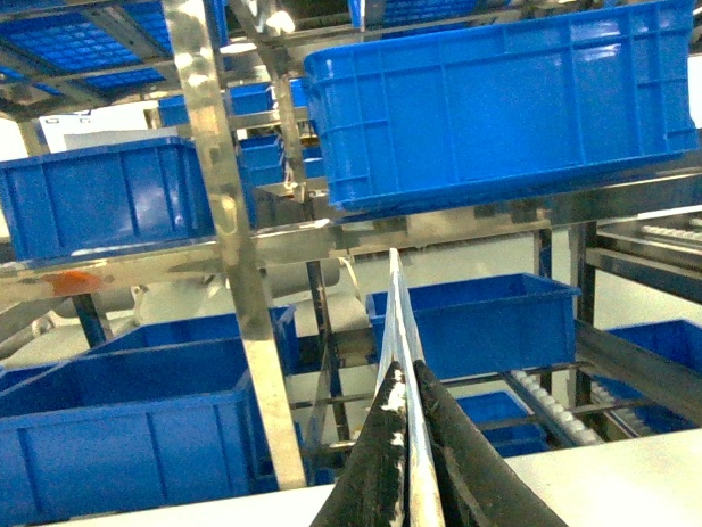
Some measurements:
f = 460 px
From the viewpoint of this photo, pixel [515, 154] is 19 inches away.
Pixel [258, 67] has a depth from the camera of 41 inches.
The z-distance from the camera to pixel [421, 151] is 19 inches.
